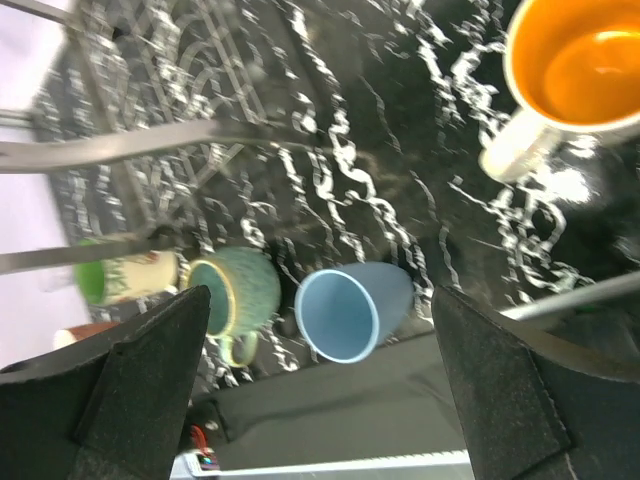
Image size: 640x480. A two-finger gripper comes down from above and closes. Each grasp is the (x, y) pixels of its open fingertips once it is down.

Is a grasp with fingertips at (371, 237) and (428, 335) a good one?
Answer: No

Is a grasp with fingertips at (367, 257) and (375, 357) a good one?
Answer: Yes

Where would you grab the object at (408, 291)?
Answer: [[331, 261], [377, 355]]

